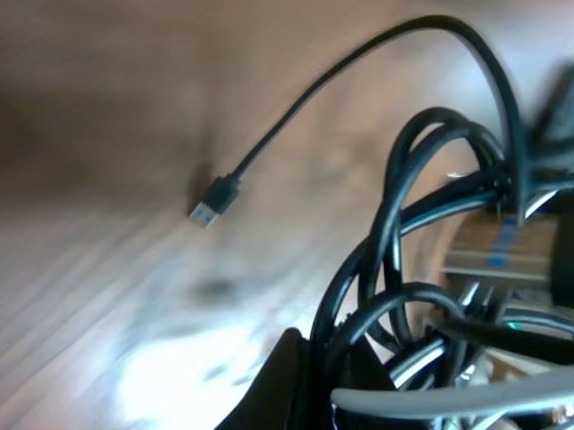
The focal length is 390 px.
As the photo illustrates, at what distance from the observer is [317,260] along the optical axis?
0.880ft

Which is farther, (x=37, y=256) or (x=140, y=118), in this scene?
(x=140, y=118)

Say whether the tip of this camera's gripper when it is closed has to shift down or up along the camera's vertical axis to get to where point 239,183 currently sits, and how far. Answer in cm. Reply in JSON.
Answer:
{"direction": "up", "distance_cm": 5.3}

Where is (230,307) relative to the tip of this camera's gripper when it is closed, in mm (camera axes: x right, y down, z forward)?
(-43, 22, 145)

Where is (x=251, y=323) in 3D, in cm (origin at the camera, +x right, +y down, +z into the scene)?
(-2.1, 6.8, 24.6)

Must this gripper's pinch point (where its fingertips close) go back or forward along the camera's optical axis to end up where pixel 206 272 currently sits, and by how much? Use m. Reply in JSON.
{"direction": "forward", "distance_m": 0.139}

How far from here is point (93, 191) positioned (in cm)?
20.8

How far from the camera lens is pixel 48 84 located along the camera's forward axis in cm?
20.0

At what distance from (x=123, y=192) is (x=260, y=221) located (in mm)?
79

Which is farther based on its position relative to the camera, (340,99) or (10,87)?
(340,99)

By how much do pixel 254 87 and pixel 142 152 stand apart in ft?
0.260

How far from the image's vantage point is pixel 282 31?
0.258 metres

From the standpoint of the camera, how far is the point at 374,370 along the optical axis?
0.232 ft

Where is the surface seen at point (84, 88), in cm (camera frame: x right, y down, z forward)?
(-10.2, -6.4, 20.6)

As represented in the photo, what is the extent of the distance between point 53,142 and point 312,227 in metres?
0.154

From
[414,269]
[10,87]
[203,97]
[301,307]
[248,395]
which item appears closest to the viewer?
[248,395]

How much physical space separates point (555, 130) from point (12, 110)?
0.469 metres

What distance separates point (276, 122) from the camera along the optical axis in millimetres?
256

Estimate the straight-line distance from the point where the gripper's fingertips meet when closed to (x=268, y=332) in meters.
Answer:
0.163

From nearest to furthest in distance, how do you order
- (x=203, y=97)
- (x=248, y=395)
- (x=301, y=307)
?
(x=248, y=395)
(x=203, y=97)
(x=301, y=307)

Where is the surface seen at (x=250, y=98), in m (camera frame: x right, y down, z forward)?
(-0.022, -0.073, 0.247)

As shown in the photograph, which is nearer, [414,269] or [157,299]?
[157,299]

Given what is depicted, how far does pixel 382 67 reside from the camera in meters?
0.298

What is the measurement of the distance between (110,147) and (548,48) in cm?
47.0

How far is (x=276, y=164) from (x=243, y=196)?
0.031 meters

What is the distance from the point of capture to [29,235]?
19.5cm

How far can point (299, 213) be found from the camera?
262 mm
